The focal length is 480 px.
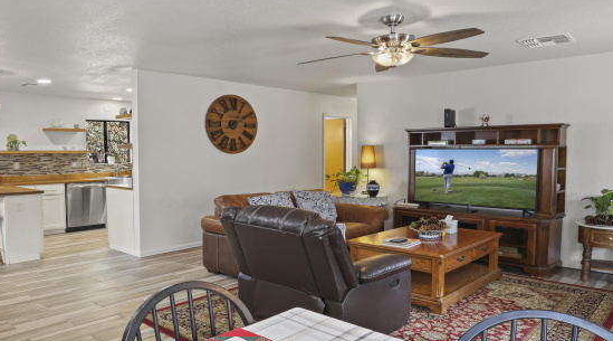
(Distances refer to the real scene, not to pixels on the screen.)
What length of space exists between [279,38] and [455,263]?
239cm

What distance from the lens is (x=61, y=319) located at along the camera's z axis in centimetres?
349

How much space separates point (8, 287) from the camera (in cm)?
425

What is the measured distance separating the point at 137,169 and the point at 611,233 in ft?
16.1

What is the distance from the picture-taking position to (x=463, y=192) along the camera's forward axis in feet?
19.3

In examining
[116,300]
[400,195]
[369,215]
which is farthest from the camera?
[400,195]

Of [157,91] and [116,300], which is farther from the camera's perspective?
[157,91]

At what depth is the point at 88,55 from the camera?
179 inches

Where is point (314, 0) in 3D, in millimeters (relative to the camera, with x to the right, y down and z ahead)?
(38, -1108, 3201)

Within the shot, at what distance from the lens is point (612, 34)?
176 inches

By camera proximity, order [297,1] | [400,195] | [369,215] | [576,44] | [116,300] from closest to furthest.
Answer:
1. [297,1]
2. [116,300]
3. [576,44]
4. [369,215]
5. [400,195]

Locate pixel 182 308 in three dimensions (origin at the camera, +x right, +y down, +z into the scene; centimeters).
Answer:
(-101, 111, 379)

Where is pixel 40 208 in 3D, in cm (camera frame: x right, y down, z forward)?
(-320, 46, 544)

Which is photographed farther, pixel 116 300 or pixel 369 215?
pixel 369 215

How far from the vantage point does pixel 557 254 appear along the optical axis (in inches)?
220

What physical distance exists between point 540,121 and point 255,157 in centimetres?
363

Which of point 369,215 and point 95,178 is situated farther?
point 95,178

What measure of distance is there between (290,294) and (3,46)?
3.35m

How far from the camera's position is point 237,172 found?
22.4ft

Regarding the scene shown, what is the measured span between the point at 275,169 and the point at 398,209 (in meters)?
2.11

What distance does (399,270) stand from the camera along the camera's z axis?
130 inches

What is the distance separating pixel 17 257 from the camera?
5.27m

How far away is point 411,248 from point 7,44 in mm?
3891
